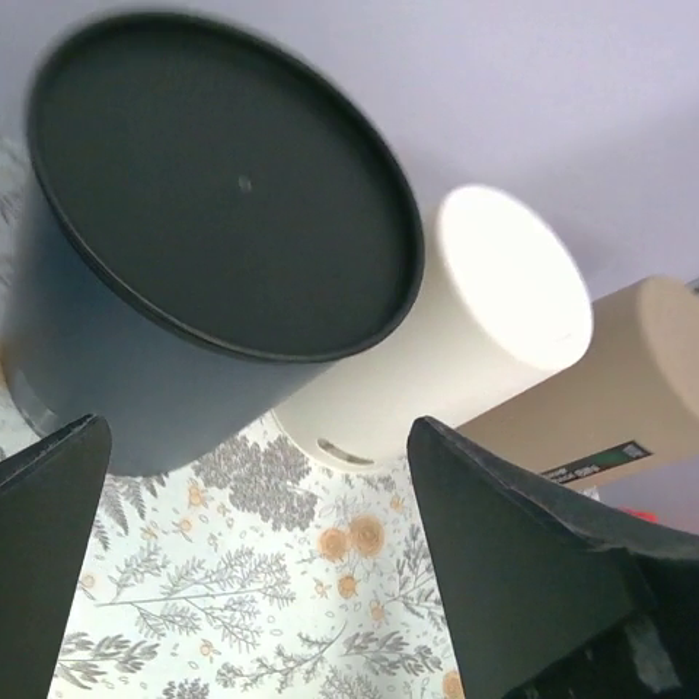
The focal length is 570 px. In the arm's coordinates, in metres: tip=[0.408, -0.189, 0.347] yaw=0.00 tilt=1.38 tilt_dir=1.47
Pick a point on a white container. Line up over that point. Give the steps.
White container: at (498, 319)
Spot straight below the gripper: (48, 568)
Gap right in the image: about 0.229 m
Gap up in the image: about 0.147 m
Image right, in the arm's axes = (cos(yaw), sin(yaw)) = (cos(0.00), sin(0.00)) = (1.000, 0.000)
Image up, in the arm's axes = (-sin(yaw), cos(yaw)) = (0.000, 1.000)
Move = gap right * image right + gap up * image up = 0.229 * (1.000, 0.000) + 0.147 * (0.000, 1.000) = (0.229, 0.147) m
New position = tip + move = (0.408, -0.189) + (0.229, 0.147) = (0.637, -0.042) m
Distance to move = sqrt(0.229^2 + 0.147^2) = 0.272 m
Lined up to begin with (within 0.02 m)? 0.272 >= 0.02, so no
